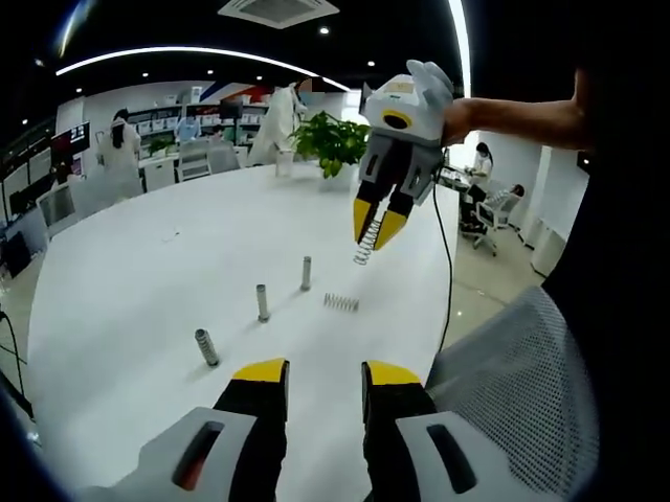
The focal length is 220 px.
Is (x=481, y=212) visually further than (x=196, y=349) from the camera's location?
Yes

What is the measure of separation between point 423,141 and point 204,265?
15.63 inches

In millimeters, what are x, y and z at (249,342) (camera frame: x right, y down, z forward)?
(-99, 102, 252)

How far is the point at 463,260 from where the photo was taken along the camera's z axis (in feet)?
7.43

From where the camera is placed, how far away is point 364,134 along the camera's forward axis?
73.6 centimetres

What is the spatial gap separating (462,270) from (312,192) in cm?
199.0

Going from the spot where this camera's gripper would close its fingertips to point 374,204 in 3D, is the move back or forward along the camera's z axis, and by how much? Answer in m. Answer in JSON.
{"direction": "forward", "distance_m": 0.116}

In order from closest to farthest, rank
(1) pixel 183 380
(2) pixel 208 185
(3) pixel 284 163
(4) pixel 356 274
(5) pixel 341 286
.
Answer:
1. (1) pixel 183 380
2. (5) pixel 341 286
3. (4) pixel 356 274
4. (2) pixel 208 185
5. (3) pixel 284 163

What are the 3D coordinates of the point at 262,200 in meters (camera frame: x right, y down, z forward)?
(-0.226, -0.205, 0.708)

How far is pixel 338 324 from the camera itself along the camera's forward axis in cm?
29.9

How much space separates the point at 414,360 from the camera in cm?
25.5

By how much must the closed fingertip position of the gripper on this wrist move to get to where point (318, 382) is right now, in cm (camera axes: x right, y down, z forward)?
(-1.5, 7.6, 10.4)

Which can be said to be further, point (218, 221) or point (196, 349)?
point (218, 221)

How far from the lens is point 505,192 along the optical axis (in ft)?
7.32

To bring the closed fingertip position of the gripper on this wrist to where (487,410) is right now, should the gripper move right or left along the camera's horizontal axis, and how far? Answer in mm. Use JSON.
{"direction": "right", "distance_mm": 152}

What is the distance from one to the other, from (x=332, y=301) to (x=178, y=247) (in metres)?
0.36

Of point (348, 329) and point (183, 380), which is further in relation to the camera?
point (348, 329)

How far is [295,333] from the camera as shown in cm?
27.6

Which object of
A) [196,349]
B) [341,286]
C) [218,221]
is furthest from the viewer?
[218,221]

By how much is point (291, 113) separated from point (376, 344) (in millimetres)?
1624

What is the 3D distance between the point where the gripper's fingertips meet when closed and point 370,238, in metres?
0.15

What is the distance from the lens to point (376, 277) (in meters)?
0.40

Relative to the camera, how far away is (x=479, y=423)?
0.13m

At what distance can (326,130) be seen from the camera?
741mm

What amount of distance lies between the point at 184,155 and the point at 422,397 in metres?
3.18

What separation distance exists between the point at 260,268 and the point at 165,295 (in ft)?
0.58

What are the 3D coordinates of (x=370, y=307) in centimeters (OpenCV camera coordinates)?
(6.3, 7.3, 33.4)
